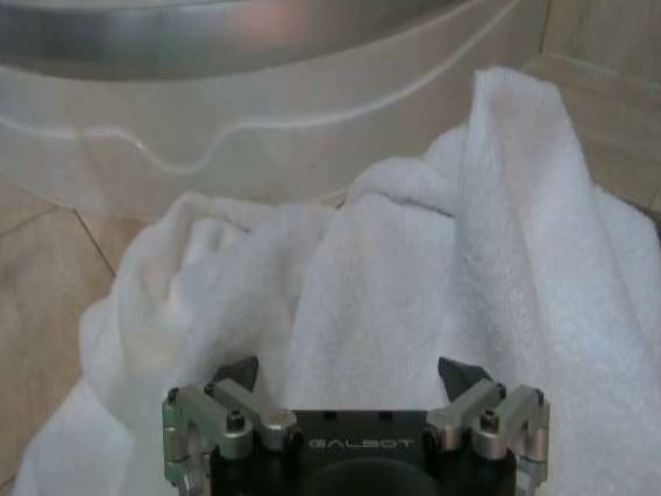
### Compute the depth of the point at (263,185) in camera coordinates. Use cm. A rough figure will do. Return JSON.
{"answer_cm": 49}

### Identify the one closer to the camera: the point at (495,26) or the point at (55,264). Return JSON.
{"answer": "point at (55,264)"}

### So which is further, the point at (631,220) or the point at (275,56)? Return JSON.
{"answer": "point at (275,56)"}

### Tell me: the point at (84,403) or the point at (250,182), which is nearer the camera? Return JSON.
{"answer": "point at (84,403)"}

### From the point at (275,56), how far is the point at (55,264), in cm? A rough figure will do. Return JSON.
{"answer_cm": 33}

